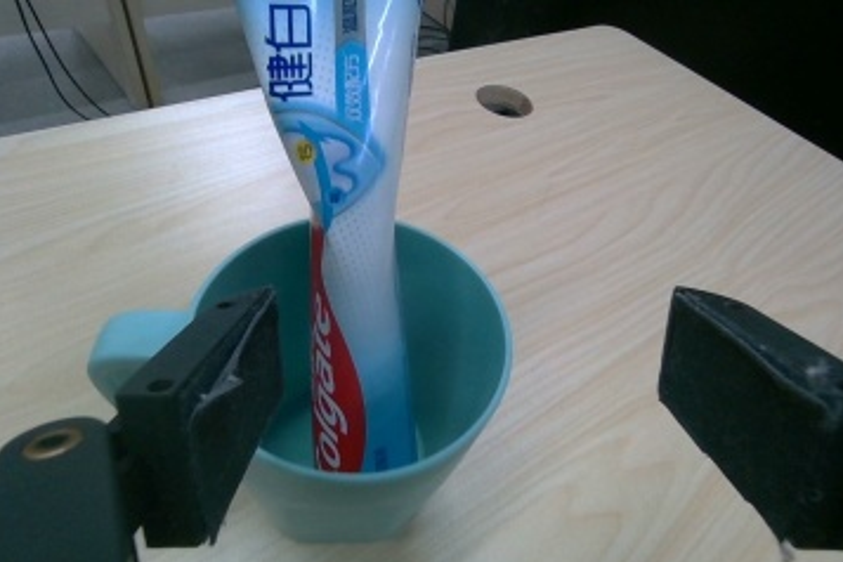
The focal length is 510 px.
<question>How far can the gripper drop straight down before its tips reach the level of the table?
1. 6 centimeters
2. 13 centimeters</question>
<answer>2</answer>
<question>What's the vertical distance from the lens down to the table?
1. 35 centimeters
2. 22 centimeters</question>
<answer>2</answer>
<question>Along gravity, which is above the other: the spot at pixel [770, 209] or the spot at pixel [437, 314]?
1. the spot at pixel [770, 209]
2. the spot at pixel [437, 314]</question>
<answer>2</answer>
